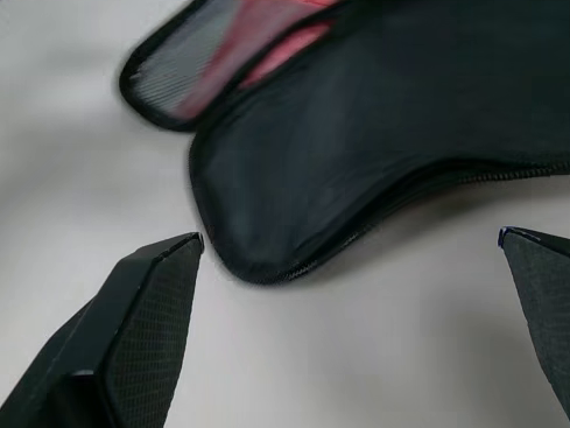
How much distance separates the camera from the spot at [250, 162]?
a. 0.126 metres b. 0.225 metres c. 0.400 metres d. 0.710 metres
b. 0.225 metres

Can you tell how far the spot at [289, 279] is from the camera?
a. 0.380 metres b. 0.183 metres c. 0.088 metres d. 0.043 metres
b. 0.183 metres

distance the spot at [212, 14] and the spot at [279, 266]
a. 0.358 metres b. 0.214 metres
b. 0.214 metres

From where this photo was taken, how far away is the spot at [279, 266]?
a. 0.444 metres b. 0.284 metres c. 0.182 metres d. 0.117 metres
c. 0.182 metres

